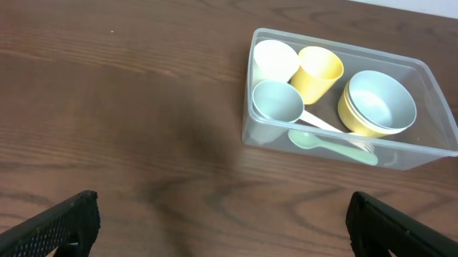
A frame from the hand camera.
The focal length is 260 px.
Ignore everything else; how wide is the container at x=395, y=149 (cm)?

19.6

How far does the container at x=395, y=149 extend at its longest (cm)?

32.2

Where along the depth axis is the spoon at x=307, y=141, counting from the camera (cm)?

38.3

